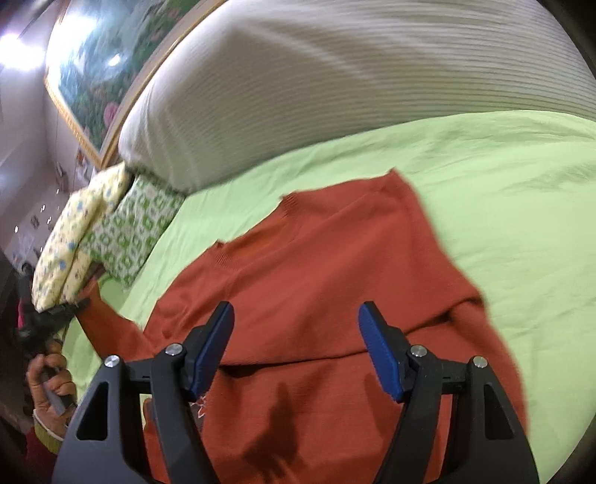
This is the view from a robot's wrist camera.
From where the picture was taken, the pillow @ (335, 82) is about 12.9 inches away.
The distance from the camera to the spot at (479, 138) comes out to 9.9 inches.
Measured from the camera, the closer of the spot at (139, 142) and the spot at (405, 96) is the spot at (405, 96).
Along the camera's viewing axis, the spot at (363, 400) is 6.3 inches out.
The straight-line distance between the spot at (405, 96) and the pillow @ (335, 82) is 5.0 inches.
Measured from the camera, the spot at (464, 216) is 8.5 inches away.
